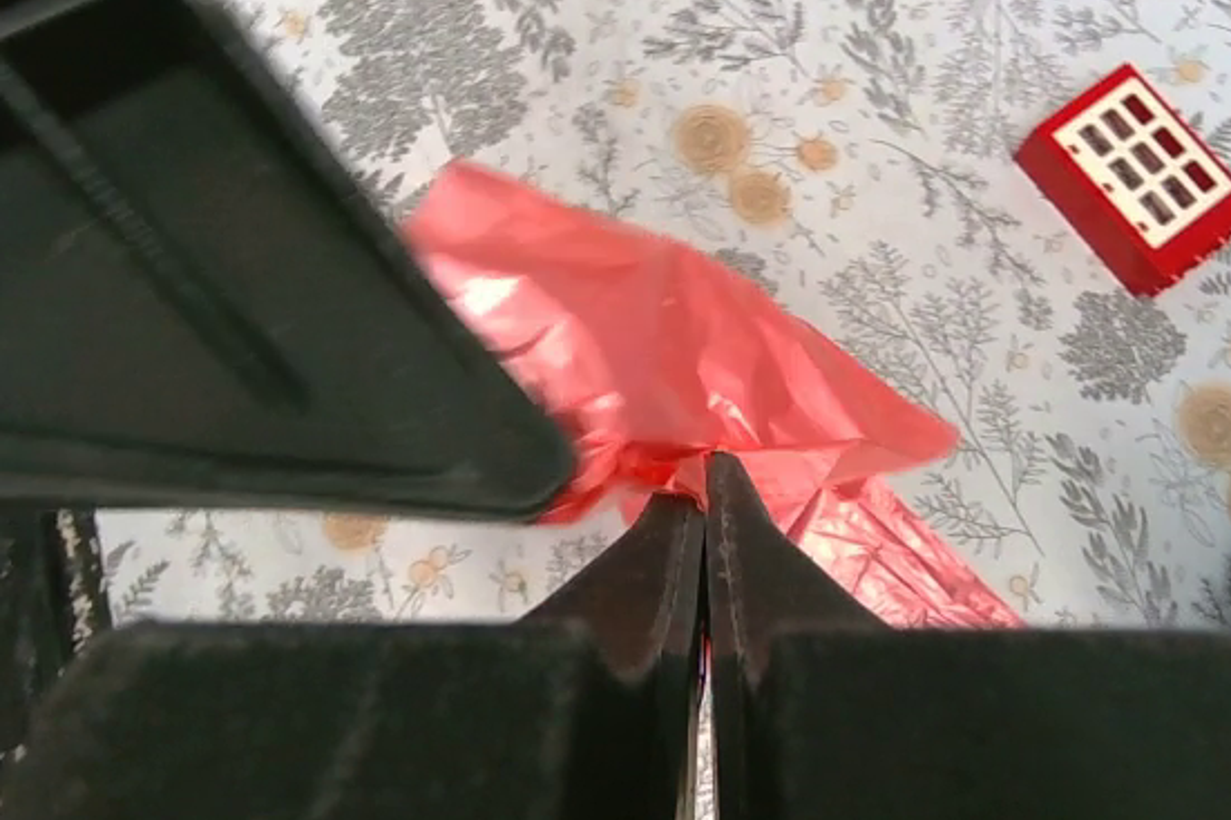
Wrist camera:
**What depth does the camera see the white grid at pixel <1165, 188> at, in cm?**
The camera is 41.7 centimetres from the white grid at pixel <1165, 188>.

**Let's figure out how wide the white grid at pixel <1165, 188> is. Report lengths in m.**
Looks like 0.073 metres.

